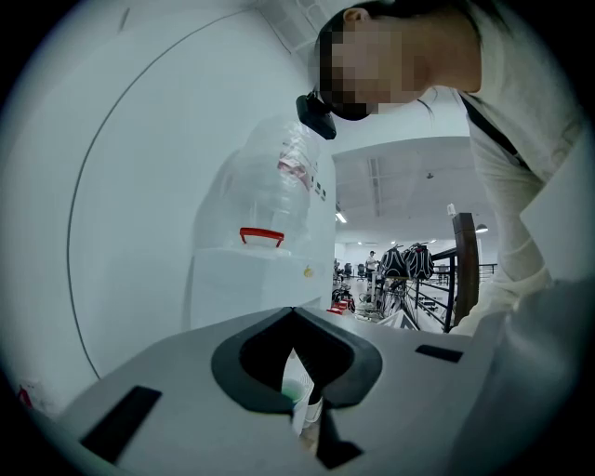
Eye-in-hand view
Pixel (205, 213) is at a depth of 38.6 cm.
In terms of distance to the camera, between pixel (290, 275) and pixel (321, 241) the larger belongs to pixel (321, 241).
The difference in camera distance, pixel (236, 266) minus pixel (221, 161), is -16.4 cm.
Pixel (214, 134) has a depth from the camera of 37.6 cm.
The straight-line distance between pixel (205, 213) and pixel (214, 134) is 28.0 cm.
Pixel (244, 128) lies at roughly 48.3 cm from the camera.
